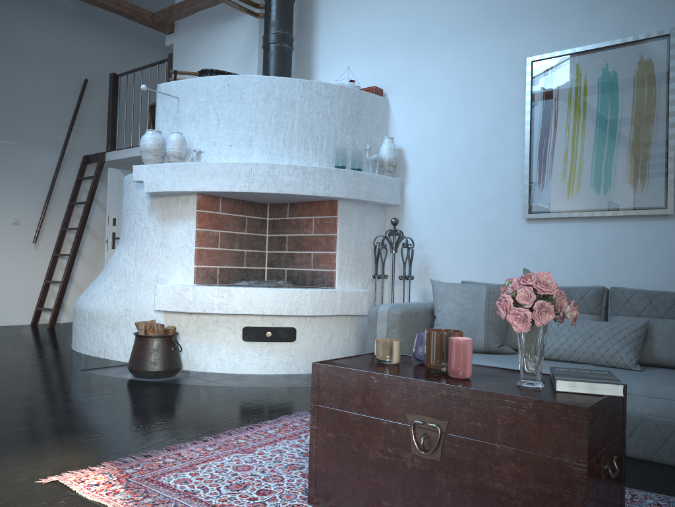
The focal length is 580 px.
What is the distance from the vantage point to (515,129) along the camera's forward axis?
4377 millimetres

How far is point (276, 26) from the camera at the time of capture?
5318mm

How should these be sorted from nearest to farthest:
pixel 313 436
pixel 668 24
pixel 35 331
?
1. pixel 313 436
2. pixel 668 24
3. pixel 35 331

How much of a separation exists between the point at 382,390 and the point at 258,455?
93cm

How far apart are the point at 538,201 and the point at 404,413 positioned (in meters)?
2.85

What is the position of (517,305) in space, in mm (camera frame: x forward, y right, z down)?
(1762, 544, 156)

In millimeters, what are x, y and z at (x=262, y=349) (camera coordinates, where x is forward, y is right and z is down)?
(4486, -574, 736)

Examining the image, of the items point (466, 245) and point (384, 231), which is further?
point (384, 231)

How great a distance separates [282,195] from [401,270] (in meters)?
1.22

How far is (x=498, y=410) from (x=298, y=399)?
2176 mm

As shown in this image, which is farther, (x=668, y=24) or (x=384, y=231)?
(x=384, y=231)

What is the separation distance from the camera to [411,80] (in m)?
4.96

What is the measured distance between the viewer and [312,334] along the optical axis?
458 centimetres

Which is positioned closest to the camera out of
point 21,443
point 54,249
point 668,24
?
point 21,443

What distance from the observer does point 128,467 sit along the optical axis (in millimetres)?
2319

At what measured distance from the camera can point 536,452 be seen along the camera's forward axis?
5.08 feet

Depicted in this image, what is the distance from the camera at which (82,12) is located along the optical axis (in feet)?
25.8

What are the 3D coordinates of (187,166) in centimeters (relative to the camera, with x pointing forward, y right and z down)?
(445, -114, -66)

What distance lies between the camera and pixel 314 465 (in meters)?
2.01

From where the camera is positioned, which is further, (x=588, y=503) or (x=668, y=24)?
(x=668, y=24)

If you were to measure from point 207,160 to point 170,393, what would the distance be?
6.05 ft

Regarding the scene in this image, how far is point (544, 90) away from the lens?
4216 millimetres

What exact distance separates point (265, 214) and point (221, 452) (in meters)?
2.85
